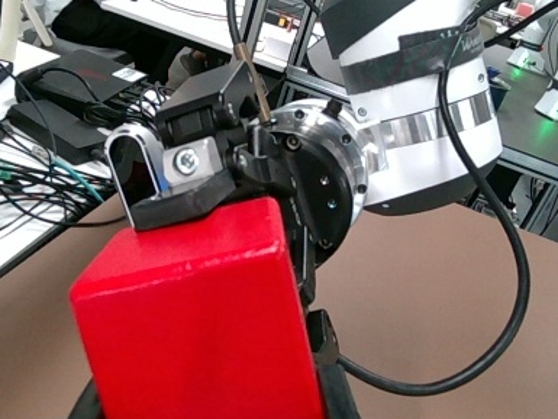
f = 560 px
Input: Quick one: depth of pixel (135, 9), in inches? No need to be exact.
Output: Approximately 87 in.
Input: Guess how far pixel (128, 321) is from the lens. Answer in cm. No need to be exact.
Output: Looks like 12 cm.
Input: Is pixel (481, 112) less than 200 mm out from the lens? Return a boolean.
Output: false
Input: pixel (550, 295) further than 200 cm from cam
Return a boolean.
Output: false
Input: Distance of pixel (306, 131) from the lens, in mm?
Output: Roughly 305 mm.
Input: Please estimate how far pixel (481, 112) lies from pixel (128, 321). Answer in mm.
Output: Around 291 mm, point to point.
